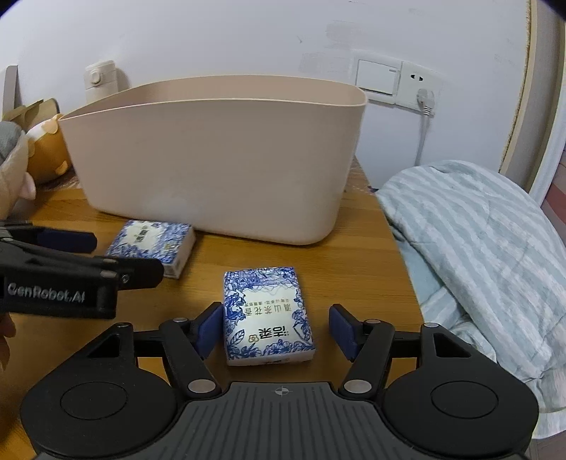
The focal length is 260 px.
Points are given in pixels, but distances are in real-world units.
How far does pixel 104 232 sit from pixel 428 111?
0.521m

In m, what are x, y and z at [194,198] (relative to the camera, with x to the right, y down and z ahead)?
(-0.069, -0.038, 0.192)

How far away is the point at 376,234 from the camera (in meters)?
0.243

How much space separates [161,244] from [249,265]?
7.0 cm

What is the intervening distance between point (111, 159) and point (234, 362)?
184 mm

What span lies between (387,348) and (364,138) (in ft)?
1.483

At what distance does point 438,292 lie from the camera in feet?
0.804

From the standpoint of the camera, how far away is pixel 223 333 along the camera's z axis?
0.150 metres

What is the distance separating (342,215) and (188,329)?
0.672ft

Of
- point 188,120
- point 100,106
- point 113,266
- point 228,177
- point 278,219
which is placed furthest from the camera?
point 100,106

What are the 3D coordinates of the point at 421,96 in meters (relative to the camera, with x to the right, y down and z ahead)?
(0.242, -0.269, 0.364)

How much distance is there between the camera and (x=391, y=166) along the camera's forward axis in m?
0.474

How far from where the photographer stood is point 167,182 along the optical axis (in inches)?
7.23

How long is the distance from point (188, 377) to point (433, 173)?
411 mm

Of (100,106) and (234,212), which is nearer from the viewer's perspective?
(234,212)

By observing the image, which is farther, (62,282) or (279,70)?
(279,70)

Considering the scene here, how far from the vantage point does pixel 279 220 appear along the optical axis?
0.641 feet

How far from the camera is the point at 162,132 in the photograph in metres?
0.152

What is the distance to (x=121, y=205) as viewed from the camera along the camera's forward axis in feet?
0.712

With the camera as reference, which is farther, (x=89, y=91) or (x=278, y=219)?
(x=89, y=91)

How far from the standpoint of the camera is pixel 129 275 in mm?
132

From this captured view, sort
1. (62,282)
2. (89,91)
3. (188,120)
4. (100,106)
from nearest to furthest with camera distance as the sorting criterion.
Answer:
(62,282) → (188,120) → (100,106) → (89,91)

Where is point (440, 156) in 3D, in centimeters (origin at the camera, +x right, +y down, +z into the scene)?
(32.0, -19.0, 44.9)
